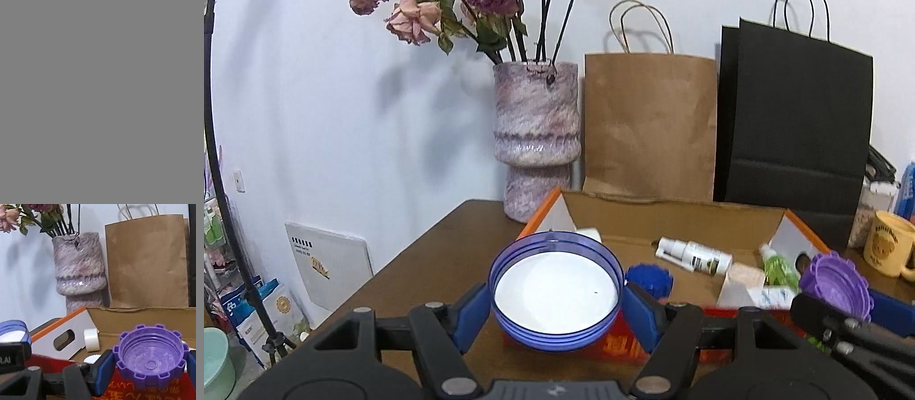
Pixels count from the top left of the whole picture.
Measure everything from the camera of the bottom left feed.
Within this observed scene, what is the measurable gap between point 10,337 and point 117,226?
1.326 ft

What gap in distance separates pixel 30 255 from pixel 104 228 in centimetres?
30.1

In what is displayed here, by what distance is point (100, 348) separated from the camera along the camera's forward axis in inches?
17.51

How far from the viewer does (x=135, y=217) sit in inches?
21.55

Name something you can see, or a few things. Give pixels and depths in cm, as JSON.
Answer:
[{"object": "blue lid", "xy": [4, 330], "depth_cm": 24.8}, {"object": "purple notched cap", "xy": [151, 357], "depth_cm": 14.5}, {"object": "brown paper bag", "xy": [148, 261], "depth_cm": 49.3}, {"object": "white tape roll", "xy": [92, 339], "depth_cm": 41.4}]

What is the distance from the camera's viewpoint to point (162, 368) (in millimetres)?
137

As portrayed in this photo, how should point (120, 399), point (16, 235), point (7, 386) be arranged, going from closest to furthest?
point (7, 386), point (120, 399), point (16, 235)

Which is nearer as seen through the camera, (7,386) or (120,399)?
(7,386)

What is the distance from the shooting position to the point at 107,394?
0.256 meters

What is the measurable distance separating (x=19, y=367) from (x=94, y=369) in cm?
6.7

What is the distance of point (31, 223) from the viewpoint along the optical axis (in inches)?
20.80

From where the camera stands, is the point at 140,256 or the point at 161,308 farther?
the point at 140,256

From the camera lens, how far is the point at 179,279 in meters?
0.465

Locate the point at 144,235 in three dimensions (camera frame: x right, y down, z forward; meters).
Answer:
(0.105, -0.156, 0.492)

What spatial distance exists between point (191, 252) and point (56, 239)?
1.048 feet

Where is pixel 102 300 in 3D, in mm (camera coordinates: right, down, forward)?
(12, -4, 596)

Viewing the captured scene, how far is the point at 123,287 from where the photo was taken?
0.548 metres

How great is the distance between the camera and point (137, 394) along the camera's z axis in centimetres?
23.6
